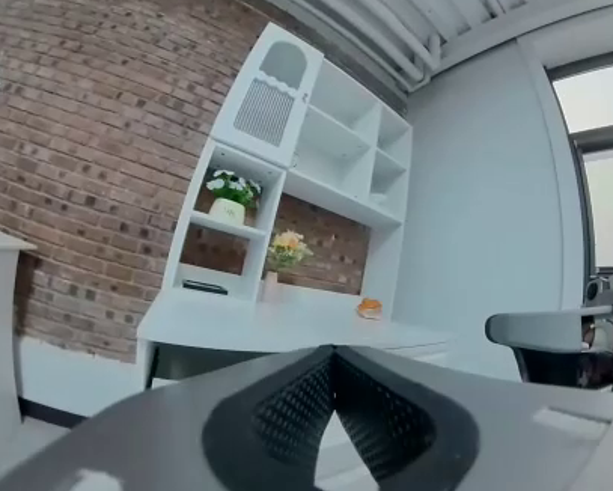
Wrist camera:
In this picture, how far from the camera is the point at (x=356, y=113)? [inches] 47.4
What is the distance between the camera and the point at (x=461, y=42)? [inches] 45.8
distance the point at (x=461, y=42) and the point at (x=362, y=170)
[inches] 60.7
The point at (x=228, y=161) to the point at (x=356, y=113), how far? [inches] 33.4
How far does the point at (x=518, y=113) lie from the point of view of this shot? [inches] 35.2
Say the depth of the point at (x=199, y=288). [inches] 28.8
